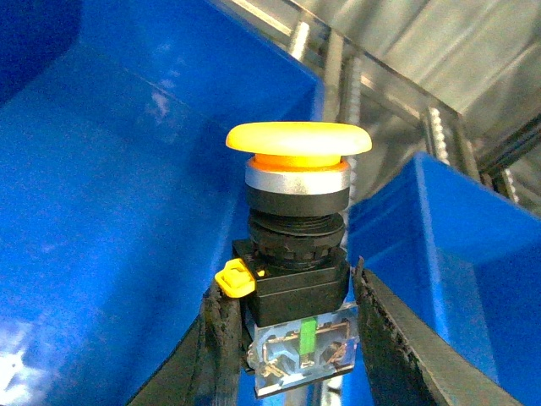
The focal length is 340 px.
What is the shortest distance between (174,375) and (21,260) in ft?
1.032

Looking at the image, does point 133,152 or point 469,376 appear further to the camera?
point 133,152

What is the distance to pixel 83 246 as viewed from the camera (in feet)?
1.104

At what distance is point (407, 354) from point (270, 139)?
54 mm

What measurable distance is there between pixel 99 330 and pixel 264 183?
0.291 m

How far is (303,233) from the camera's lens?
3.35 inches

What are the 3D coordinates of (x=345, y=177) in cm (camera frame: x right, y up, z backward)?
(1.9, 0.8, -8.6)

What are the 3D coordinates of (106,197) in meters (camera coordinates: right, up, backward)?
(-0.186, 0.011, -0.380)

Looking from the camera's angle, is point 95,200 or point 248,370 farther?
point 95,200

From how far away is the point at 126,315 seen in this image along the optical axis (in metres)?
0.321

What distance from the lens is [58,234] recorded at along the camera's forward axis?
0.330 metres

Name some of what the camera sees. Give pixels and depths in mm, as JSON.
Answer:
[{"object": "yellow button", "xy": [297, 139], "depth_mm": 77}]

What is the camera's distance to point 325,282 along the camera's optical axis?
9.1cm

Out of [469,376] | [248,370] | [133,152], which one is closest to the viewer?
[469,376]

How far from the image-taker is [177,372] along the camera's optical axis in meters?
0.066

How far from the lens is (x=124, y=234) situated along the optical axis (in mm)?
366

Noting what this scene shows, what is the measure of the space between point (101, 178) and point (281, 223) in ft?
1.192

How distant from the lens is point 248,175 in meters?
0.087
